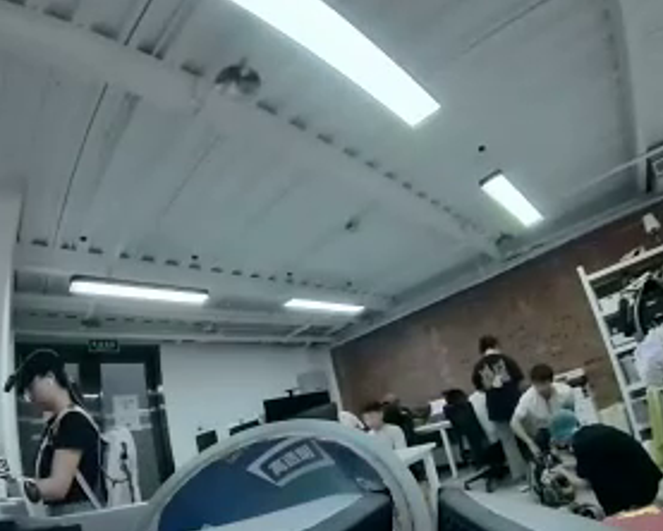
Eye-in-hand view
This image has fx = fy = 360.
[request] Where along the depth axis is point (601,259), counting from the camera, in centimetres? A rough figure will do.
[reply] 356 centimetres
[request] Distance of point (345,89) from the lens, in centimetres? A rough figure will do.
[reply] 214 centimetres
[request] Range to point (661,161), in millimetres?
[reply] 2744 millimetres
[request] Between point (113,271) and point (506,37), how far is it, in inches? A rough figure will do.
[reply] 140 inches
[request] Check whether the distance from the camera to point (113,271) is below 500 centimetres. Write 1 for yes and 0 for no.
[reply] 1
